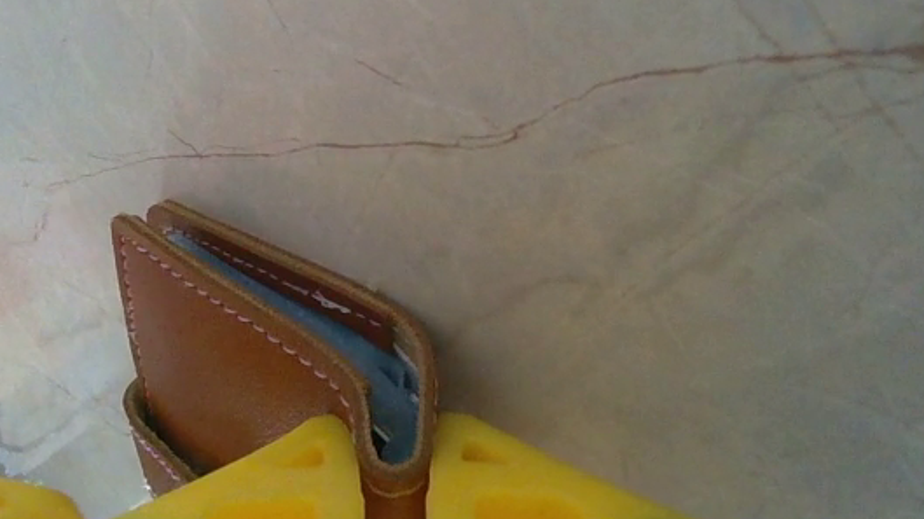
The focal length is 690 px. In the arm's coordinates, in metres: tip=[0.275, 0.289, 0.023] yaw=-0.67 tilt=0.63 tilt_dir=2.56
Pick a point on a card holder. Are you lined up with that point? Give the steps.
Card holder: at (271, 336)
Spot straight below the gripper: (448, 396)
Offset right in the image ≈ -0.019 m
Offset up in the image ≈ 0.013 m
Image right, in the arm's axes = (cos(yaw), sin(yaw)) = (cos(-0.67), sin(-0.67)) = (0.784, -0.621)
Image up, in the arm's axes = (-sin(yaw), cos(yaw)) = (0.621, 0.784)
Move = offset right · image right + offset up · image up = -0.019 · (0.784, -0.621) + 0.013 · (0.621, 0.784) = (-0.007, 0.022) m
New position = tip + move = (0.275, 0.289) + (-0.007, 0.022) = (0.268, 0.311) m
Length of the move = √((-0.007)² + 0.022²) = 0.023 m
Lined up (within 0.02 m)? 0.023 ≥ 0.02, so no
